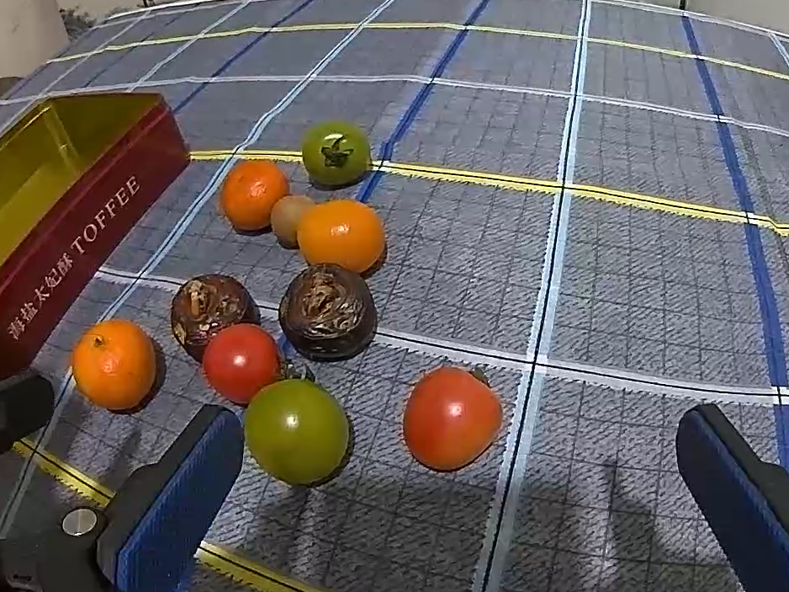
In this shot, the vertical image direction of the round red tomato near (452,417) with respect to the open red-and-gold toffee tin near (69,234) is down.
In this shot, the vertical image direction of the open red-and-gold toffee tin near (69,234) with respect to the larger green tomato near (296,429) is up.
the open red-and-gold toffee tin near (69,234) is the destination; in depth from the camera, the larger green tomato near (296,429) goes farther
The round red tomato near (452,417), compared to the open red-and-gold toffee tin near (69,234), appears on the right side in the image.
The side of the image the larger green tomato near (296,429) must move toward to reach the open red-and-gold toffee tin near (69,234) is the left.
